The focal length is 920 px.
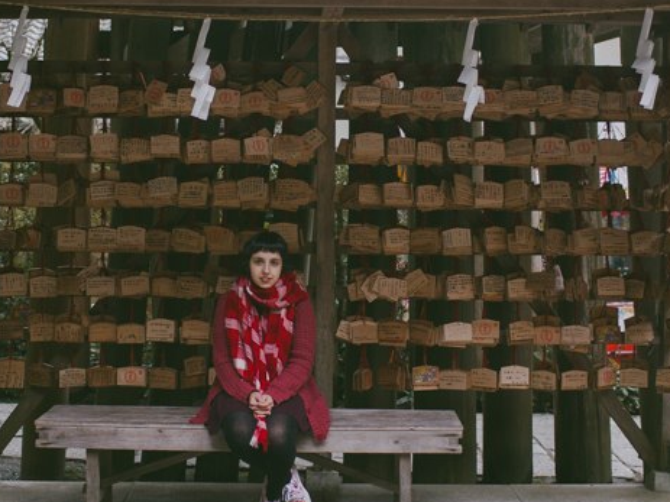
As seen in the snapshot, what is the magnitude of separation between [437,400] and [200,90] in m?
2.48

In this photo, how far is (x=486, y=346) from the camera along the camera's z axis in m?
5.68

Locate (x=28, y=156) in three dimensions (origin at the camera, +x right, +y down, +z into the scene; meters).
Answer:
(-1.71, -0.52, 5.06)

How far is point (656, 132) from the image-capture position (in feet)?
18.0

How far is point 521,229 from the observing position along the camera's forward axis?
5.26 meters

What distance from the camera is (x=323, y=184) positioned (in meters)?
5.07

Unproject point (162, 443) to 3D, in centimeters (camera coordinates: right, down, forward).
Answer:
(-89, 98, 476)

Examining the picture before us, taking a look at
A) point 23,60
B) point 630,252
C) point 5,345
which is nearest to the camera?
point 23,60

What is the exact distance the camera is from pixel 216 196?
5151 mm

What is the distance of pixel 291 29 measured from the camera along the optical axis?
20.7ft

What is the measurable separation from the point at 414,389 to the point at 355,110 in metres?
1.61

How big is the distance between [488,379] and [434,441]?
0.62 meters

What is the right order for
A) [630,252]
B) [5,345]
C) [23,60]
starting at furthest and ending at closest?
[5,345] → [630,252] → [23,60]

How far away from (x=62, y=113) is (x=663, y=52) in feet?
11.8

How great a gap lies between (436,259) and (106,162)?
2181 millimetres

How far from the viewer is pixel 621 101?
5217 mm

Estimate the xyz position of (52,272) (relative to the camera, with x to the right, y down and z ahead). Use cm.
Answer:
(-163, 12, 526)

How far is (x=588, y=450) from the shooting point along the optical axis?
19.2 ft

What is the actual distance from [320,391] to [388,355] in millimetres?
635

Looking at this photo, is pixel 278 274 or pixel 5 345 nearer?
pixel 278 274

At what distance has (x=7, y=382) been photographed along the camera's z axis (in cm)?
518
